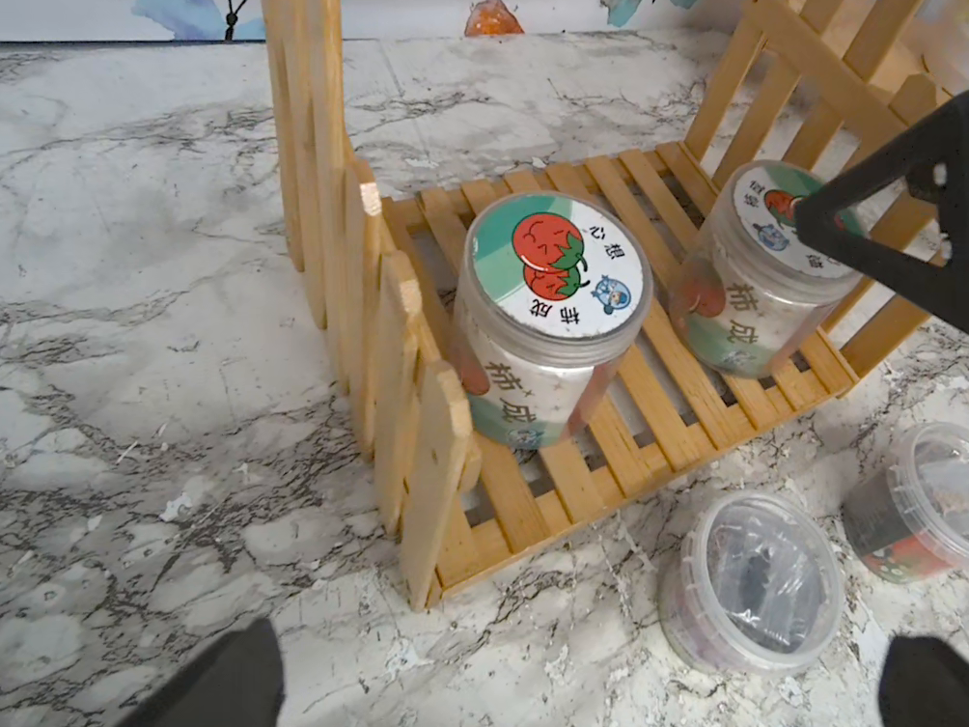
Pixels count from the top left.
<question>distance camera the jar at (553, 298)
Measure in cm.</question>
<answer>26.4 centimetres.</answer>
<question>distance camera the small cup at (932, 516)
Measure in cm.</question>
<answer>30.6 centimetres.</answer>
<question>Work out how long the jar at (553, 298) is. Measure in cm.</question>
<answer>11.3 centimetres.</answer>
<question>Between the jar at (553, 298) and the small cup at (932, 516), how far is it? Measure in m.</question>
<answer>0.206 metres.</answer>
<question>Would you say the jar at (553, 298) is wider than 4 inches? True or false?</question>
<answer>False.</answer>
